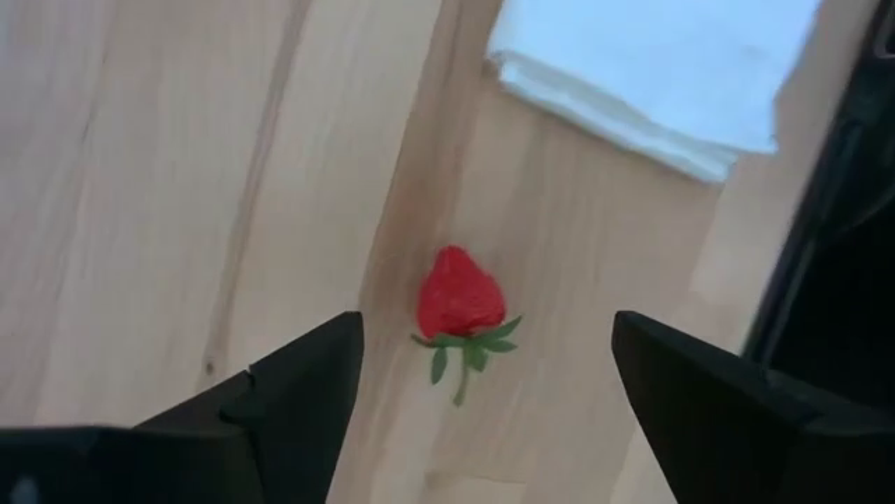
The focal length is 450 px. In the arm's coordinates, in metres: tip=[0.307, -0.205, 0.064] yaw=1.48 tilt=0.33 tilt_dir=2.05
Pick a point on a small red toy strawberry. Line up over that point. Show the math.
Small red toy strawberry: at (462, 305)
Spot straight below the gripper: (446, 293)
Error right in the picture ≈ 0.004 m
Error up in the picture ≈ -0.004 m
Picture right, in the arm's axes = (cos(yaw), sin(yaw)) = (cos(1.48), sin(1.48)) = (0.091, 0.996)
Picture up, in the arm's axes = (-sin(yaw), cos(yaw)) = (-0.996, 0.091)
Move = error right × picture right + error up × picture up = 0.004 × (0.091, 0.996) + (-0.004) × (-0.996, 0.091) = (0.004, 0.004) m
New position = tip + move = (0.307, -0.205) + (0.004, 0.004) = (0.311, -0.201) m
Length of the move = √(0.004² + 0.004²) = 0.006 m
Lined up to begin with (within 0.02 m)? 0.006 < 0.02, so yes
